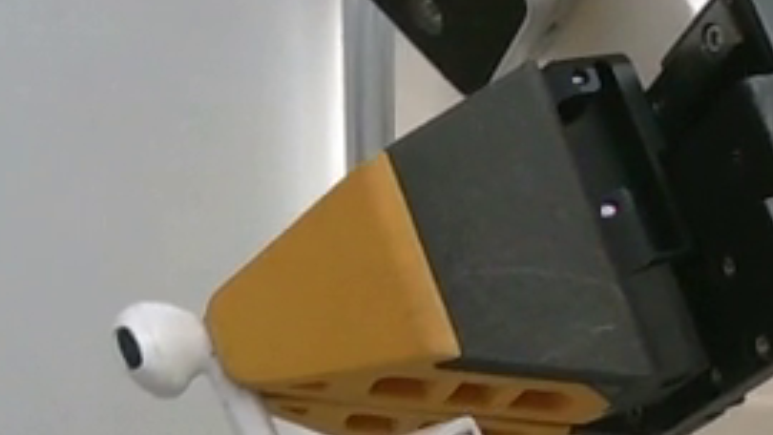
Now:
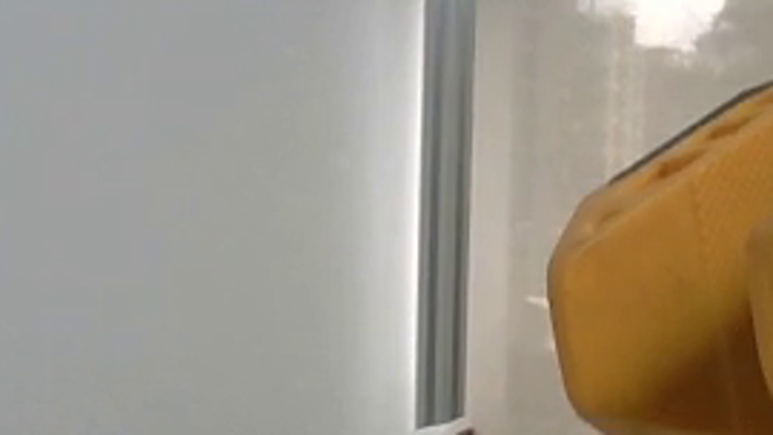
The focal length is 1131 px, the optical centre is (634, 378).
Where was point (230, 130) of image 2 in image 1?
[152, 164]
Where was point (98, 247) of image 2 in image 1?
[24, 286]
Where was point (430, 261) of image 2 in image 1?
hidden
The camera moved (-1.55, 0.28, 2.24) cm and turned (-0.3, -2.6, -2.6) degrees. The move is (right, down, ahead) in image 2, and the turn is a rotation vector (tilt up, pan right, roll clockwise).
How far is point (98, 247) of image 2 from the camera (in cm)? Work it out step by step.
Same point in image 1: (24, 286)
Lens distortion: small
Corrected for the turn = (24, 286) rotated by (0.3, 2.6, 2.6) degrees = (93, 256)
Shift in y = 256 - 247 = 9 px, too small to triangulate
Estimated depth: about 71.7 cm
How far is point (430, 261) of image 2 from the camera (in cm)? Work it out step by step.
Same point in image 1: hidden, so can't triangulate
Estimated depth: about 94.3 cm
